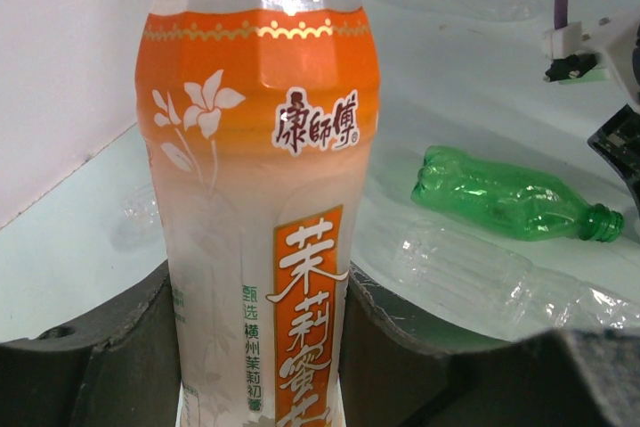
Q: How far apart, point to point, are the green bottle @ (512, 199) and the orange bottle @ (257, 72)? In mm, please.
A: 316
Q: What's the distance from my viewpoint to the orange bottle @ (257, 72)? In mm, please.
A: 72
Q: Check whether the width of the green bottle @ (512, 199) is under 90 millimeters.
A: Yes.
Q: How far away from the viewer does the green bottle @ (512, 199) sit? In mm, please.
A: 314
